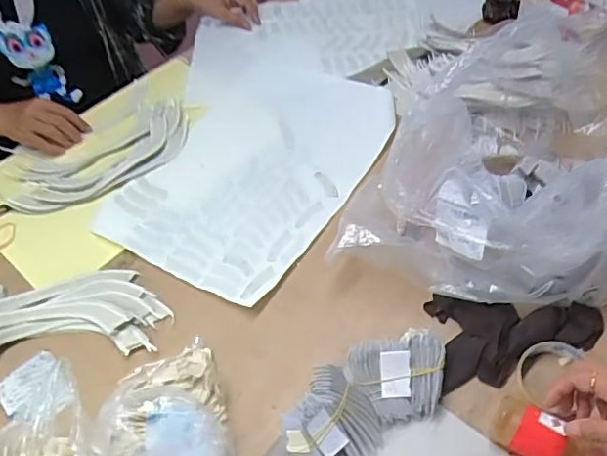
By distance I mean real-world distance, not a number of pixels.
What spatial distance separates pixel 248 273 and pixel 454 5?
2.316 ft

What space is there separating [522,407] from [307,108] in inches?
22.42

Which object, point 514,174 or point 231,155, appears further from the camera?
point 231,155

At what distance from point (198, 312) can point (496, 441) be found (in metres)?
0.392

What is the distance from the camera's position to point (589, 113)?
817 millimetres

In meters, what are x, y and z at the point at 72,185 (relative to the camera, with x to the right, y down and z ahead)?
(-0.343, -0.063, 0.884)

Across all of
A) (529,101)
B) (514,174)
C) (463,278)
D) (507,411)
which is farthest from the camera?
(529,101)

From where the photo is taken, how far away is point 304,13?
1.116 m

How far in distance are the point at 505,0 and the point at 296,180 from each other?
529 mm

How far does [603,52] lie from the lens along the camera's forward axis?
697 mm

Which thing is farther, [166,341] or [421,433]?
[166,341]

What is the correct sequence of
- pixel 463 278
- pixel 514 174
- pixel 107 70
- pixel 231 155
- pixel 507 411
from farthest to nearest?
pixel 107 70 → pixel 231 155 → pixel 514 174 → pixel 463 278 → pixel 507 411

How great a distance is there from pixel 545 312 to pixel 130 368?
19.73 inches

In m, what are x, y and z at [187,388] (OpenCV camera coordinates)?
(-0.128, 0.181, 0.631)

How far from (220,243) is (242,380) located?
0.673 ft

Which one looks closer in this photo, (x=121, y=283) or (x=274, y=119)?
(x=121, y=283)

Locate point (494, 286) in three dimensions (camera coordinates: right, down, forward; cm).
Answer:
(22.1, 6.8, 61.3)

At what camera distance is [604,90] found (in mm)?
815

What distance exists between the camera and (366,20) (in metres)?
1.065

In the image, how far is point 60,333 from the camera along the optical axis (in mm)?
726

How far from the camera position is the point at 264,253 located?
2.514 feet

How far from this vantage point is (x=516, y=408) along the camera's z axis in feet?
1.816

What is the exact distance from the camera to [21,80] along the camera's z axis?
1.013 m
